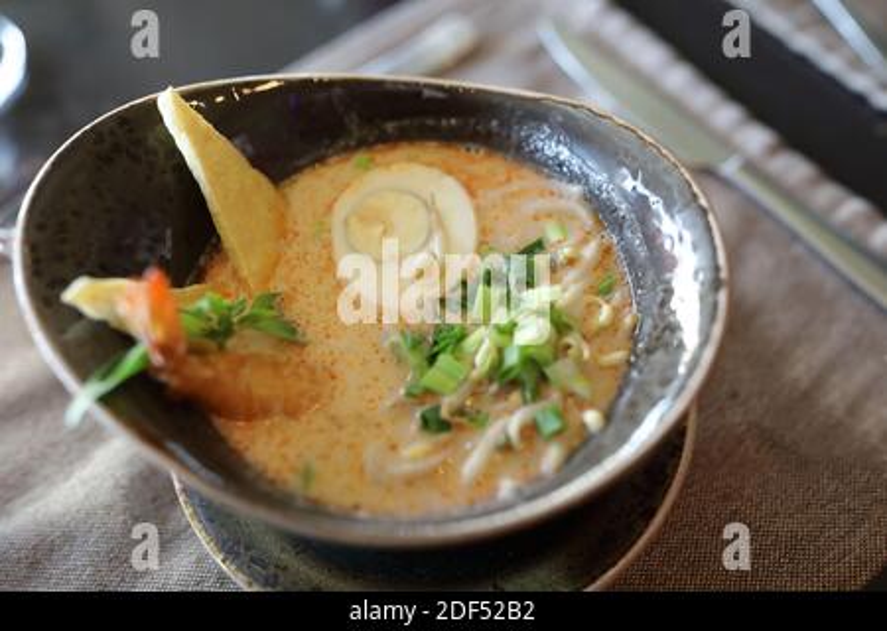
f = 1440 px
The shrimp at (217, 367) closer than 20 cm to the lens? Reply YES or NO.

NO

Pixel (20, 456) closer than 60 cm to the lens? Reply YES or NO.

YES

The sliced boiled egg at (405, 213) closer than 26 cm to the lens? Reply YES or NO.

NO

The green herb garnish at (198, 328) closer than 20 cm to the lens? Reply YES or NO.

NO

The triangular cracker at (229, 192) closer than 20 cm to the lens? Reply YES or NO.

NO

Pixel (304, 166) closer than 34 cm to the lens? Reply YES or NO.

NO

